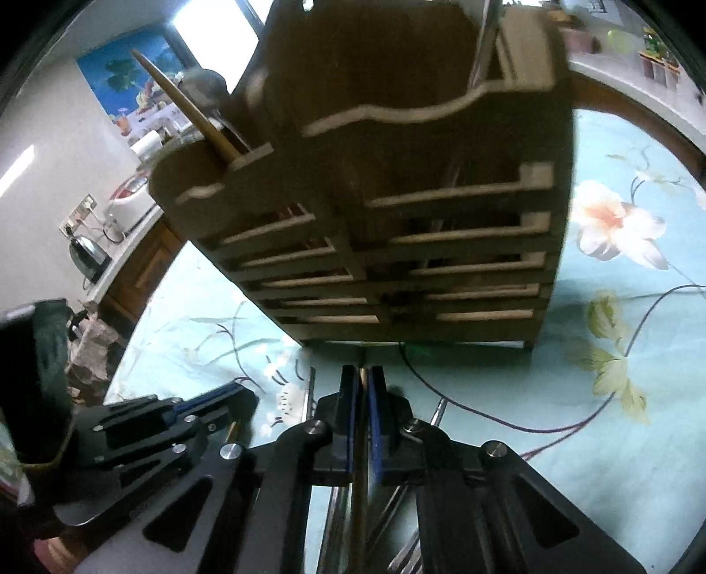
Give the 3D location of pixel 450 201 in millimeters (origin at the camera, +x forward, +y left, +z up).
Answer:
(66, -25, 27)

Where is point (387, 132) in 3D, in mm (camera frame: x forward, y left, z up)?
(55, -7, 40)

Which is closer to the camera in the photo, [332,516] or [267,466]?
[267,466]

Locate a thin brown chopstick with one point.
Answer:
(362, 464)

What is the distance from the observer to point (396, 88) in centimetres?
8.1

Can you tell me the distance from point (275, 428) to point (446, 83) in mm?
191

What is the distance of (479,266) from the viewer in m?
0.084

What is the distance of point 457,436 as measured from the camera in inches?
4.21

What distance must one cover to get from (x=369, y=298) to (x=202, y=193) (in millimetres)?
78

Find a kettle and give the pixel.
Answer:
(88, 256)

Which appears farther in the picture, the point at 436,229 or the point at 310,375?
the point at 310,375

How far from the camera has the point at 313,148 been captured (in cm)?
6.1

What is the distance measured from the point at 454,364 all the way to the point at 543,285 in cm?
6.2

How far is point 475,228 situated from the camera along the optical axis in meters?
0.075

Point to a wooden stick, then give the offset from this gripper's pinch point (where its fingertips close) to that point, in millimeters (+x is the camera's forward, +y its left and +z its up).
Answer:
[190, 106], offset (-39, 85, 135)

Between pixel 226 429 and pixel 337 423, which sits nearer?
pixel 337 423

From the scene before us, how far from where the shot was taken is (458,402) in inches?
4.57

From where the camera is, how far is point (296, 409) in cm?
14.8

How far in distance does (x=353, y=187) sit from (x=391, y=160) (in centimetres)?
1.4

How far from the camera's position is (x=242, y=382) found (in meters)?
0.175
